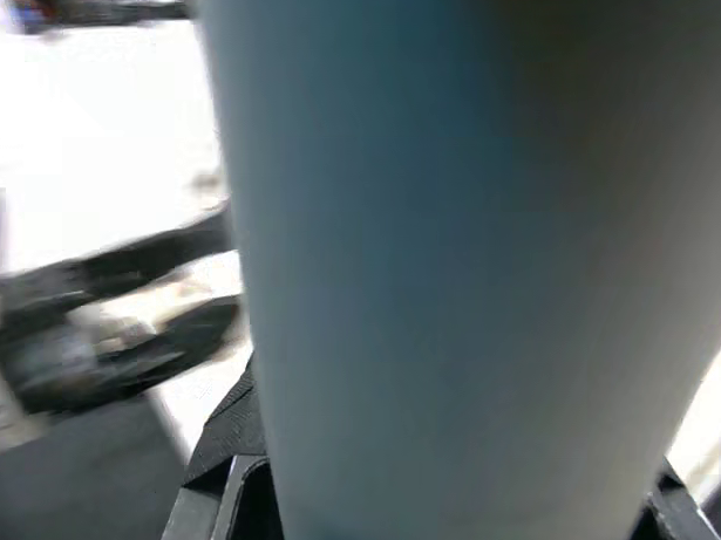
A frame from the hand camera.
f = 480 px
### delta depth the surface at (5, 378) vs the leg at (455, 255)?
0.134 m

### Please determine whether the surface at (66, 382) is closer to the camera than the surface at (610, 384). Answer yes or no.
no

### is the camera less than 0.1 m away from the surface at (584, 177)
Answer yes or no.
yes

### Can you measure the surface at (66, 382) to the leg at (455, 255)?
0.197 m

